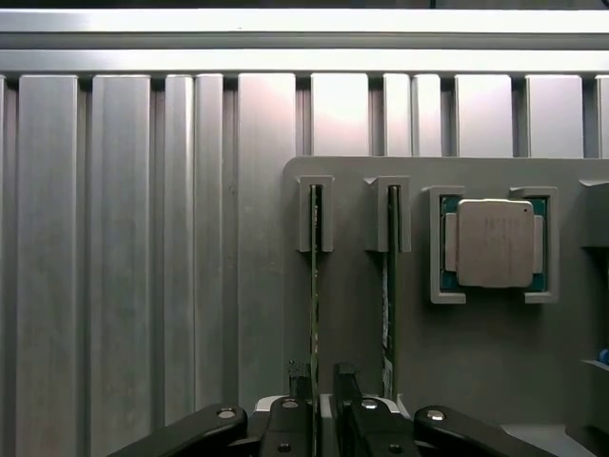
Along the viewing direction, how far away is pixel 293,162? Tell me briefly.
Answer: In camera coordinates, pixel 293,162 has a depth of 19.8 cm.
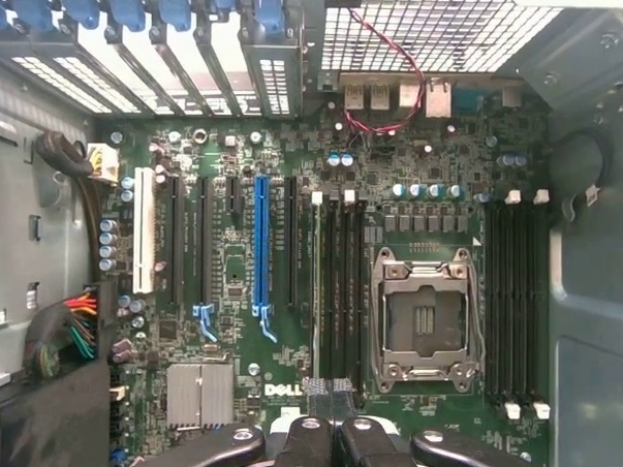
Along the viewing direction, how far away is pixel 71,269? Tell me briefly.
Answer: In camera coordinates, pixel 71,269 has a depth of 26.7 cm.
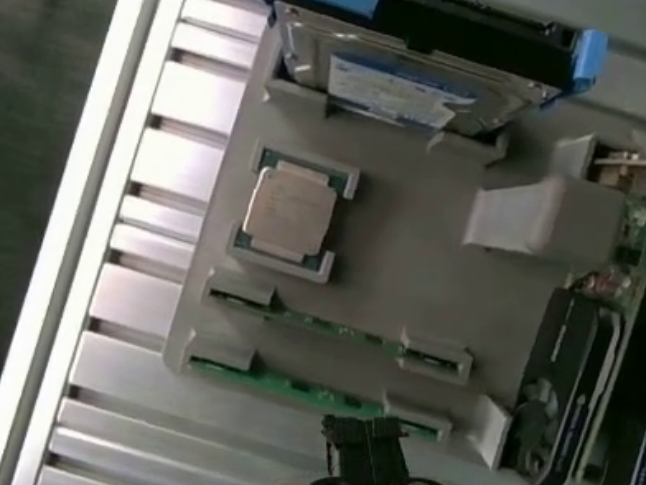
Along the viewing direction, how far away is pixel 22,12? Tell me briefly.
Answer: In camera coordinates, pixel 22,12 has a depth of 120.4 cm.
